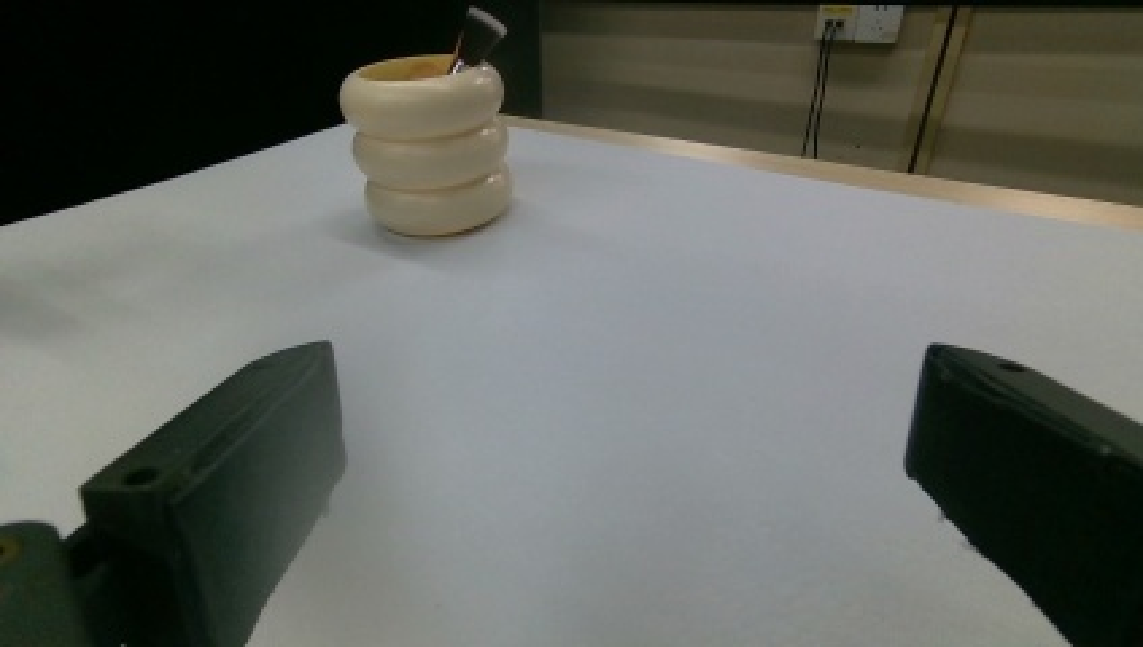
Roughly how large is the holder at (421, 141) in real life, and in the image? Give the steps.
Real size ≈ 9.9 cm
Edges: (353, 153), (509, 137)
Size in the image = √((509 − 353)² + (153 − 137)²) = 157 px
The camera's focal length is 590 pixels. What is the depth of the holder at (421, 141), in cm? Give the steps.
Distance from the camera = focal length × real size ÷ size in the image = 590 × 9.9 ÷ 157 = 37.2 cm
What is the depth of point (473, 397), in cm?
25.4
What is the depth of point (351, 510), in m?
0.207
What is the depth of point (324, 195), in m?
0.467
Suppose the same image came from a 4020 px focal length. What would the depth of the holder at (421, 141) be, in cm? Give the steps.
Distance from the camera = focal length × real size ÷ size in the image = 4020 × 9.9 ÷ 157 = 253.5 cm
